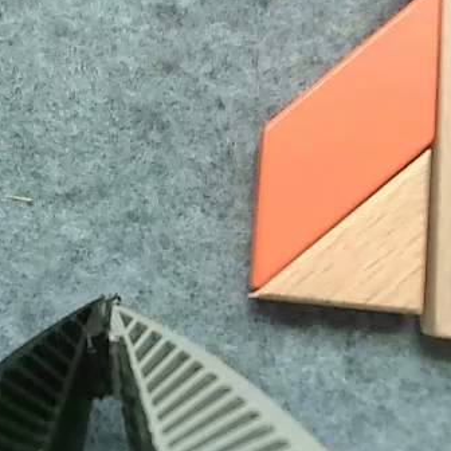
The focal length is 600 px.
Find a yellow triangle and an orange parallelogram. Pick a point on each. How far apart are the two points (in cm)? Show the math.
Yellow triangle: pixel (365, 265), depth: about 12.3 cm
Orange parallelogram: pixel (353, 130), depth: about 12.5 cm
Gap across the image: about 2.8 cm
Depth gap = 12.5 - 12.3 = 0.2 cm
Distance = sqrt(gap across the image^2 + depth gap^2) = sqrt(2.8^2 + 0.2^2) = 2.8 cm
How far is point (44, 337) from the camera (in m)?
0.115
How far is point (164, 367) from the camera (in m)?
0.105
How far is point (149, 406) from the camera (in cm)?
9.6
